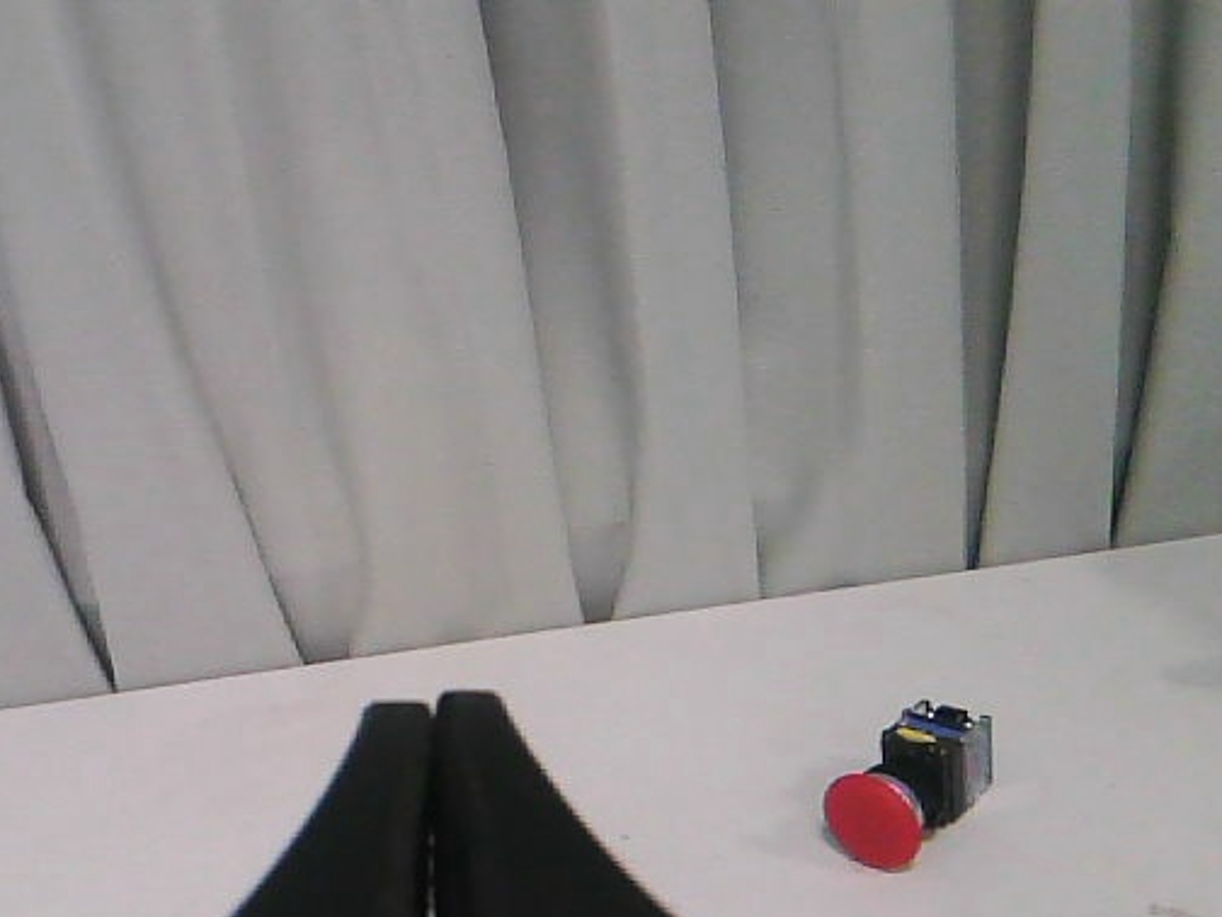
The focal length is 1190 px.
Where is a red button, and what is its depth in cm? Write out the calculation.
Pixel: (874, 811)
Edge pixels: (828, 821), (922, 821)
Size in the image = 922 - 828 = 94 px
Physical size ≈ 3.9 cm
Distance from the camera = focal length * physical size / size in the image = 1190 * 3.9 / 94 = 49.4 cm
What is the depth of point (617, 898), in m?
0.08
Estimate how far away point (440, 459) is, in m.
0.68
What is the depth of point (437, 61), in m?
0.59
